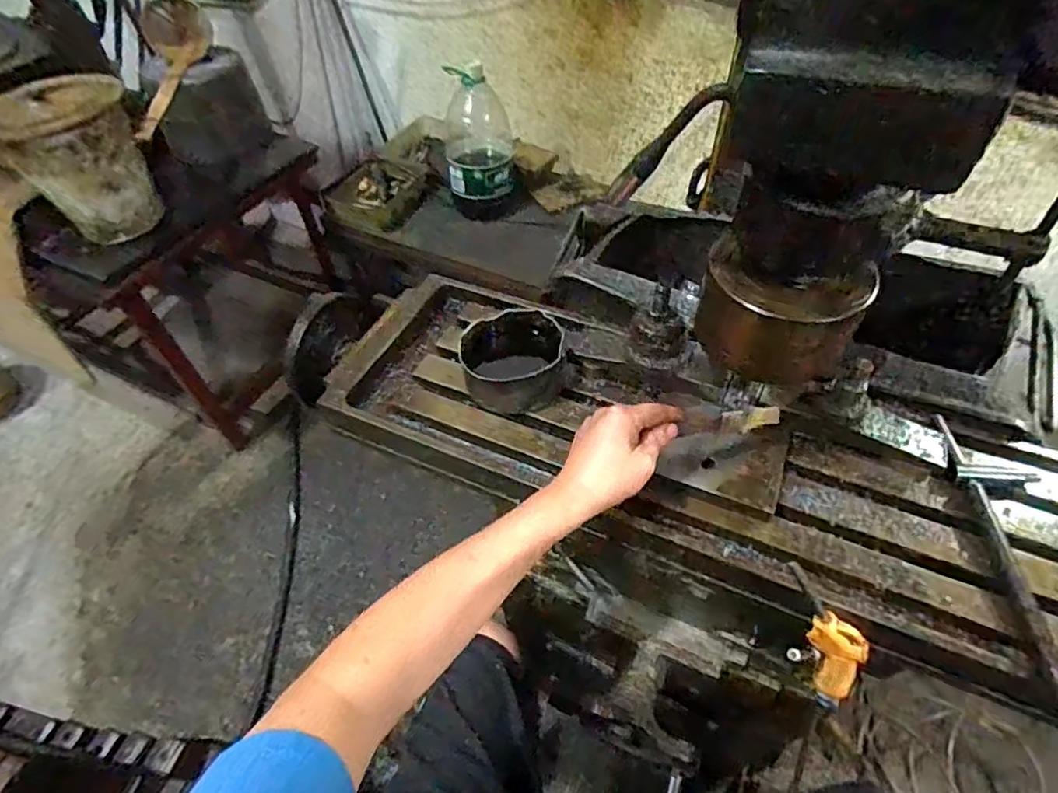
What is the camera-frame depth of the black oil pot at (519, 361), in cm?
60.4
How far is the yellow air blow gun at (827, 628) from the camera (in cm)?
48.9
